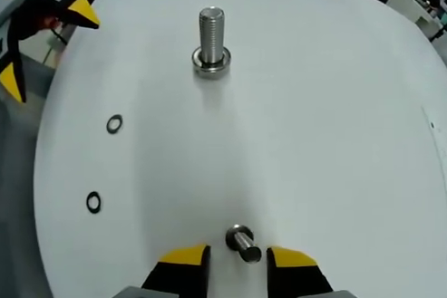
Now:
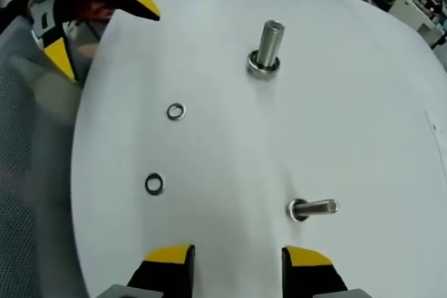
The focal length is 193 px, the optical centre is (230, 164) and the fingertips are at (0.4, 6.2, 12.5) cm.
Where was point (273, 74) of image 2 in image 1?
[223, 72]
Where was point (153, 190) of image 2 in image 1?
[93, 208]
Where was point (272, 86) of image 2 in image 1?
[222, 86]
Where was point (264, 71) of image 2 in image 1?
[213, 69]
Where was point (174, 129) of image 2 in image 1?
[114, 142]
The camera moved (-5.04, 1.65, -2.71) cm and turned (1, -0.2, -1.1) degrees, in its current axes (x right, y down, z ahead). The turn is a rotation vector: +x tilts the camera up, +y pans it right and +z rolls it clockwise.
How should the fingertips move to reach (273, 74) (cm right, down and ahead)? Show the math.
Same point in image 1: (223, 72)
Lens distortion: too large to triangulate
Estimated depth ≈ 18.7 cm
Right of the camera ≈ 4.6 cm
Down from the camera ≈ -9.6 cm
Offset = (right, down, depth) - fingertips = (4.6, -9.6, 18.7) - (0.4, 6.2, 12.5) = (4.2, -15.8, 6.2) cm
Between the fingers? no
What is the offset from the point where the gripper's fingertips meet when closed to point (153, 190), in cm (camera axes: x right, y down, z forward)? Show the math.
Same point in image 1: (93, 208)
Lens distortion: too large to triangulate
Estimated depth ≈ 15.8 cm
Right of the camera ≈ -6.8 cm
Down from the camera ≈ 2.3 cm
Offset = (right, down, depth) - fingertips = (-6.8, 2.3, 15.8) - (0.4, 6.2, 12.5) = (-7.2, -3.9, 3.3) cm
Between the fingers? no
